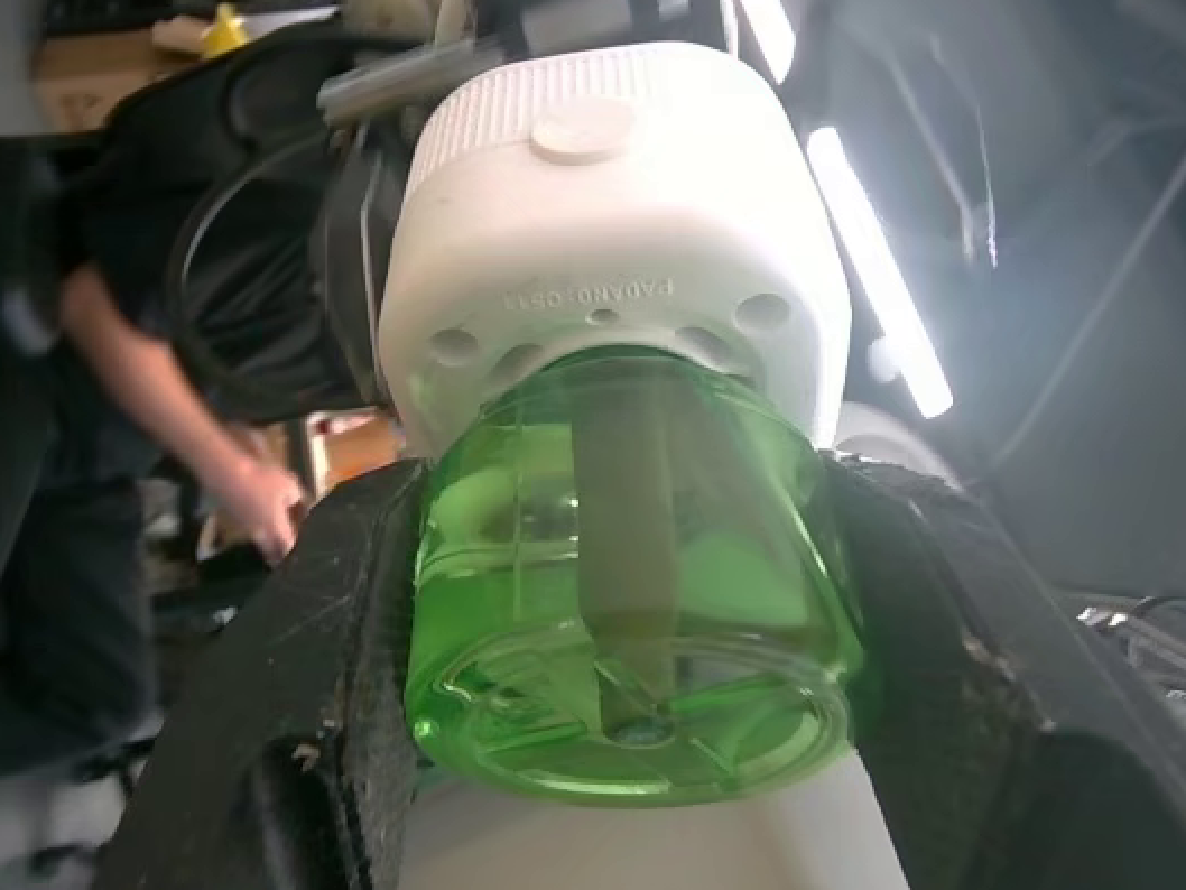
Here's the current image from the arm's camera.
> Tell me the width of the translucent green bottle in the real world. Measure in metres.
0.038
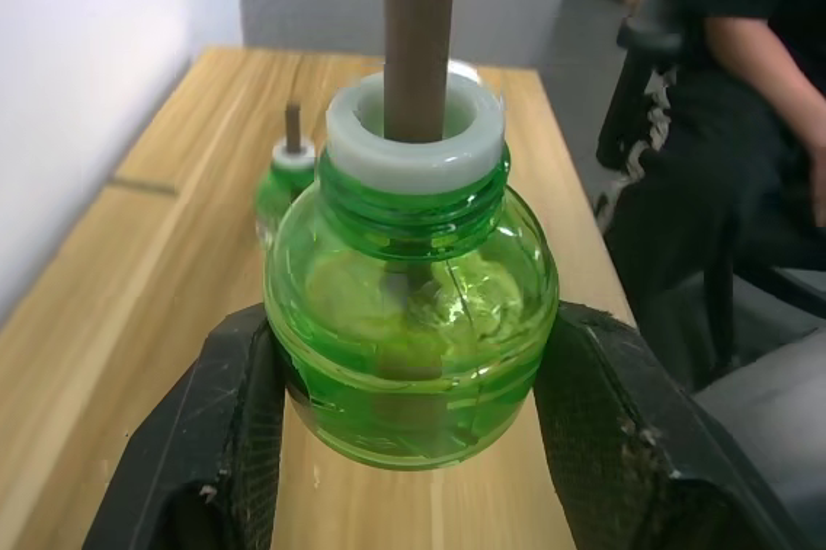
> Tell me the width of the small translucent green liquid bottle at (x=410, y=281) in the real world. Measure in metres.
0.040
